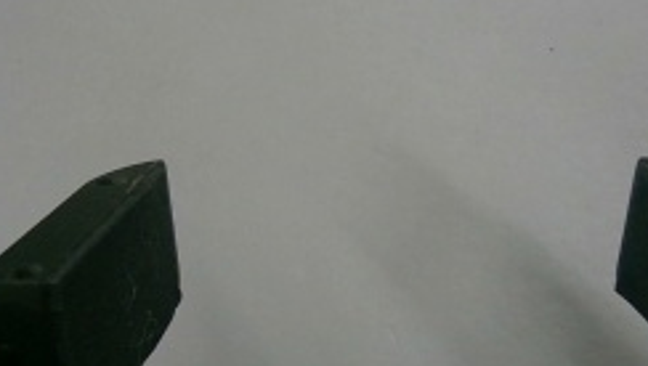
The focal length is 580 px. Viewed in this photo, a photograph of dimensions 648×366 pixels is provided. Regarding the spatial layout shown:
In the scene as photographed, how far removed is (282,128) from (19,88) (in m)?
0.129

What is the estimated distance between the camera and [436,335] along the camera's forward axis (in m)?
0.133

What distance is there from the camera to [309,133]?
174 millimetres

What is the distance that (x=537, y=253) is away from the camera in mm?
132

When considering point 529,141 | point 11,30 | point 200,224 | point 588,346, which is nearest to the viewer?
point 588,346

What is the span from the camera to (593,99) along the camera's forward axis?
14.3 centimetres

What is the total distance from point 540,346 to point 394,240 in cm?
4.4

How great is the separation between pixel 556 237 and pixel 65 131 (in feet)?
0.580

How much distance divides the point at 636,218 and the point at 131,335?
0.083 meters

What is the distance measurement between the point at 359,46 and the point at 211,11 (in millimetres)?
66

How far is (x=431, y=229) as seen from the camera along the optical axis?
14.5 centimetres

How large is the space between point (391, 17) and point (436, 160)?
55mm

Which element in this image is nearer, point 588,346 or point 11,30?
point 588,346

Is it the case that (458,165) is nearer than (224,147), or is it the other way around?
(458,165)

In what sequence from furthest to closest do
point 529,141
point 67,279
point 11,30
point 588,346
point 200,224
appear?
point 11,30
point 200,224
point 529,141
point 588,346
point 67,279

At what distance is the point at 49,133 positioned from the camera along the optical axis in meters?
0.222

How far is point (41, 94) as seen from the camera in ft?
0.771

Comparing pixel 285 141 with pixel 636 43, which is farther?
pixel 285 141

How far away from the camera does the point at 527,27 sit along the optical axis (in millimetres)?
161

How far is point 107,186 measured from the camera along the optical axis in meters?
0.094

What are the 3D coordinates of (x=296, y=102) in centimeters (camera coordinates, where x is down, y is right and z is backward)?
(-2.5, -0.8, -18.2)

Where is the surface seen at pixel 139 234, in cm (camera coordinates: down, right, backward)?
(0.8, -2.8, -8.9)

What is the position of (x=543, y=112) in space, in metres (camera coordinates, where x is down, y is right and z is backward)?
(-0.018, 0.057, -0.147)
